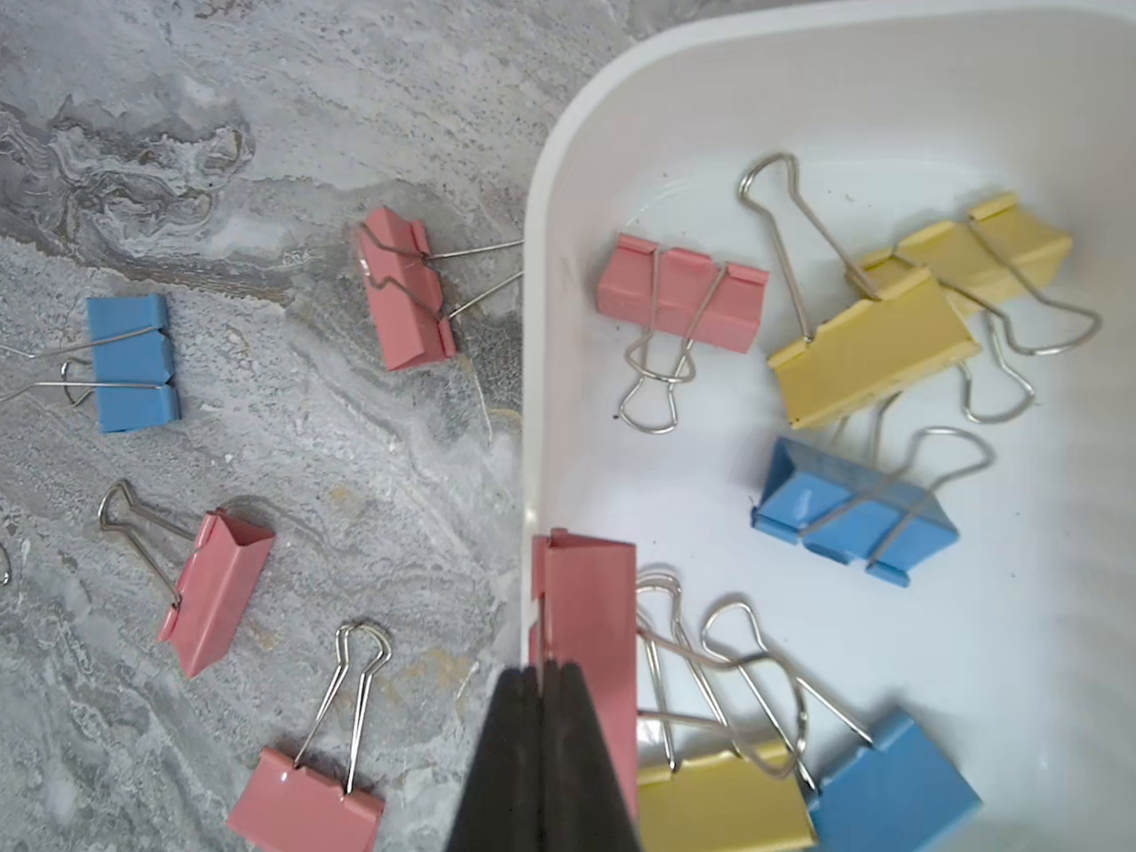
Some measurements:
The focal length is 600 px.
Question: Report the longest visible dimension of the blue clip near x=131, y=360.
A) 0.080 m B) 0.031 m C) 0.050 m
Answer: C

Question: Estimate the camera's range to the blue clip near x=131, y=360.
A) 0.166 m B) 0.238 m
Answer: B

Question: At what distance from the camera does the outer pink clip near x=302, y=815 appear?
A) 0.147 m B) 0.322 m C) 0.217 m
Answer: C

